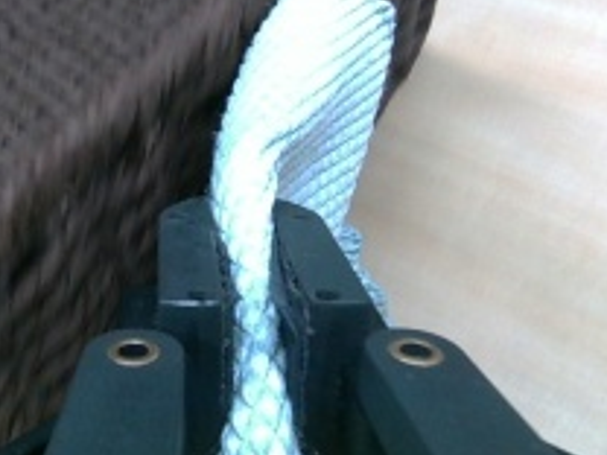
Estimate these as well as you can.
Prompt: is the pale cloth at (290, 123) closer than 20 centimeters to the camera
Options: Yes | No
Response: Yes

Prompt: Estimate how far the surface at (264, 126) lies from the surface at (18, 118) in the physical scene.
Options: 13 centimeters | 19 centimeters | 5 centimeters | 8 centimeters
Response: 19 centimeters

Prompt: Measure the pale cloth at (290, 123) to the surface at (471, 418), straight line.
Options: 6 centimeters | 4 centimeters
Response: 6 centimeters

